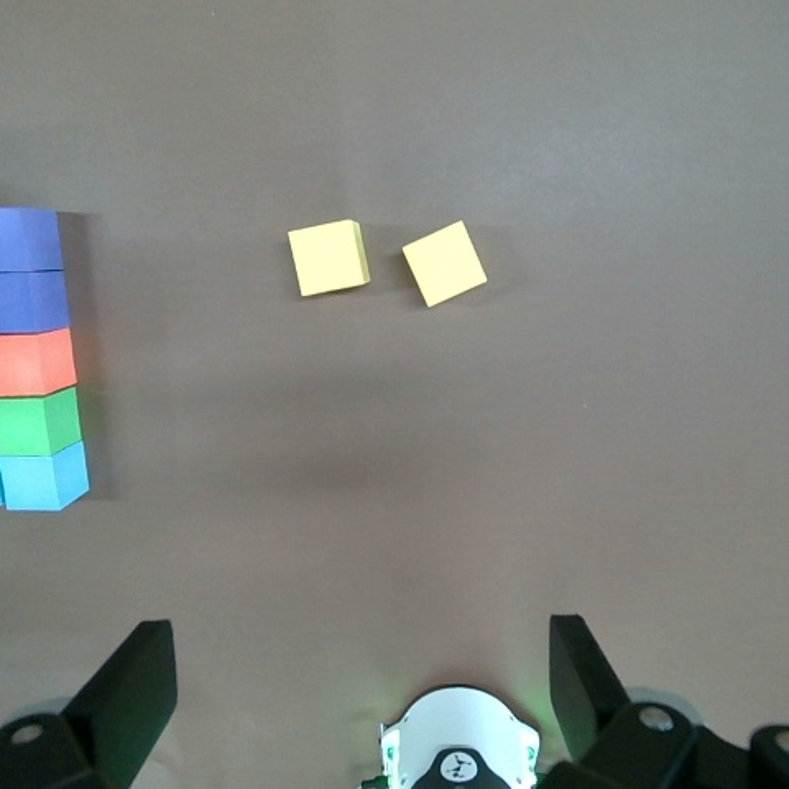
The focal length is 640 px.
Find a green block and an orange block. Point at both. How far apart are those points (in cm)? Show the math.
Green block: pixel (30, 426), depth ≈ 65.0 cm
Orange block: pixel (23, 362), depth ≈ 63.6 cm
Offset across the image ≈ 6.5 cm
Depth offset = 65.0 - 63.6 = 1.4 cm
Straight-line distance = √(offset across the image² + depth offset²) = √(6.5² + 1.4²) = 6.6 cm
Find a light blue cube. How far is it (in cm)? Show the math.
Position in the image: (48, 484)
Edge pixels: (41, 456), (51, 510)
Apparent span = √((51 - 41)² + (510 - 456)²) = 55 px
Real span ≈ 5.8 cm
Depth = focal length · real span / apparent span = 640 · 5.8 / 55 = 67.5 cm
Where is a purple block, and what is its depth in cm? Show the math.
Position in the image: (18, 303)
Edge pixels: (19, 273), (21, 332)
Apparent span = √((21 - 19)² + (332 - 273)²) = 59 px
Real span ≈ 5.8 cm
Depth = focal length · real span / apparent span = 640 · 5.8 / 59 = 62.9 cm
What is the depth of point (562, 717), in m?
0.145
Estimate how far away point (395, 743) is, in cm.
74.0
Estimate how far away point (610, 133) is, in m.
0.611
